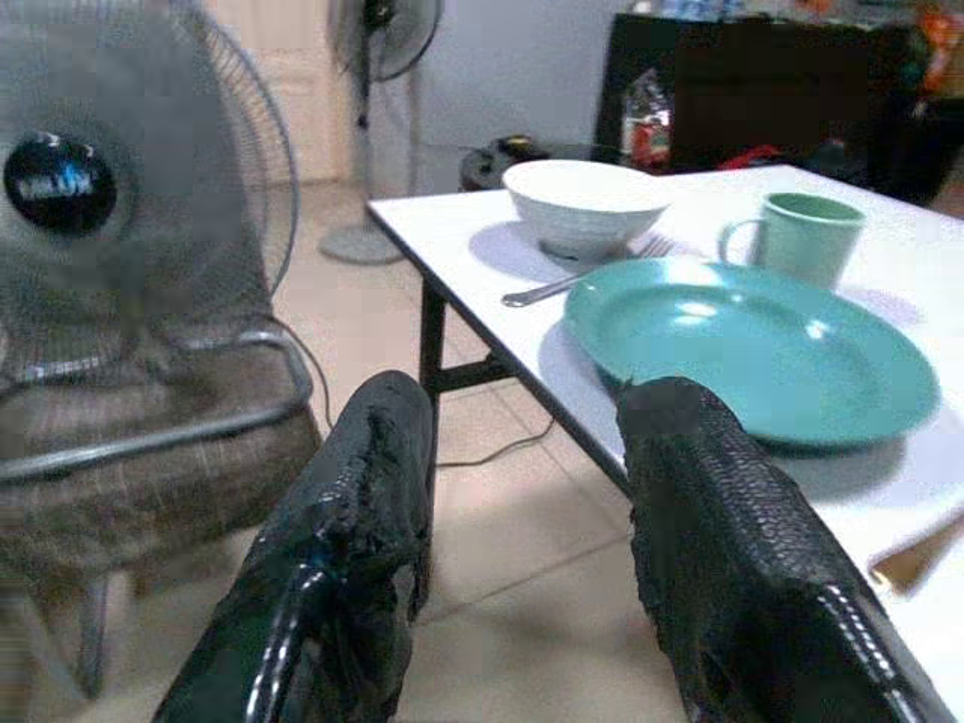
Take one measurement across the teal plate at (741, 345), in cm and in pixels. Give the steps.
Physical span ≈ 23.1 cm
Edges: (580, 280), (927, 420)
Apparent span = √((927 − 580)² + (420 − 280)²) = 374 px
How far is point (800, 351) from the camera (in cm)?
43.4
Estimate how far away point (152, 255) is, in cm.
66.2
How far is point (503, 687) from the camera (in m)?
0.861
